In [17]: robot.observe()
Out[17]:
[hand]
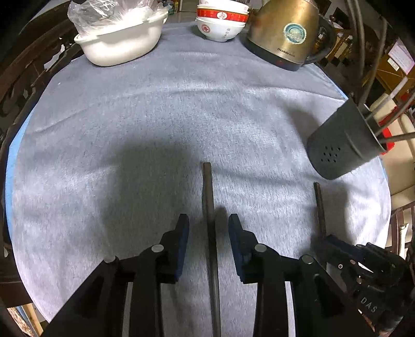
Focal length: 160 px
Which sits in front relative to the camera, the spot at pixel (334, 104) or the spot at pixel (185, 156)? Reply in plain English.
I'd say the spot at pixel (185, 156).
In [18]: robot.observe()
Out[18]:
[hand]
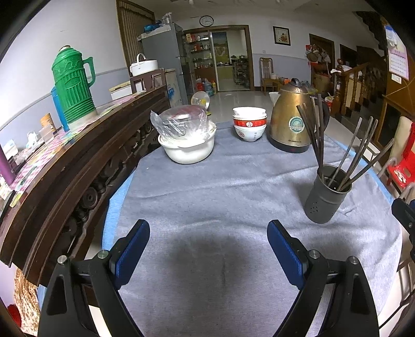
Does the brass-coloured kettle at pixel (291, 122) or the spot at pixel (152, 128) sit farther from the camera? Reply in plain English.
I think the spot at pixel (152, 128).
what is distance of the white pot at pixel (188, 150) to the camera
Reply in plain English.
0.439 m from the camera.
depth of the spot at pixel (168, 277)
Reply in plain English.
About 0.240 m.
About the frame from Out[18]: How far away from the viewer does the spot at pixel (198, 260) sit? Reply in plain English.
Roughly 0.262 m from the viewpoint.
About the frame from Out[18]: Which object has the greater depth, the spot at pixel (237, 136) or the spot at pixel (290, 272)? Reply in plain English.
Probably the spot at pixel (237, 136).
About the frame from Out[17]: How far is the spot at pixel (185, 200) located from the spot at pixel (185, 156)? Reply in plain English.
I'd say 0.043 m.
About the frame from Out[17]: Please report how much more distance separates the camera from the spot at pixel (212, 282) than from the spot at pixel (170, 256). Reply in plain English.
The gap is 0.043 m.
